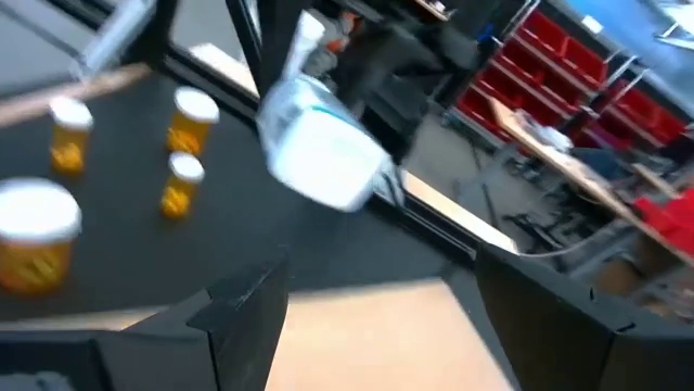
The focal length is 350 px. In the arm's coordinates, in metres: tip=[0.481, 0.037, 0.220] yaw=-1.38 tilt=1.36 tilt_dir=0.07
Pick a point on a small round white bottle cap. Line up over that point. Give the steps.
Small round white bottle cap: pixel (196, 104)
Going straight down, the gripper lands at: (282, 372)
Error right in the image ~ -0.130 m
Error up in the image ~ 0.301 m
Image right, in the arm's axes = (cos(yaw), sin(yaw)) = (cos(-1.38), sin(-1.38)) = (0.190, -0.982)
Image up, in the arm's axes = (-sin(yaw), cos(yaw)) = (0.982, 0.190)
Move = error right * image right + error up * image up = -0.130 * (0.190, -0.982) + 0.301 * (0.982, 0.190) = (0.271, 0.185) m
Goal = tip + move = (0.481, 0.037) + (0.271, 0.185) = (0.752, 0.222) m
Distance to move = sqrt(0.271**2 + 0.185**2) = 0.328 m
Already lined up (within 0.02 m)? 0.328 >= 0.02, so no
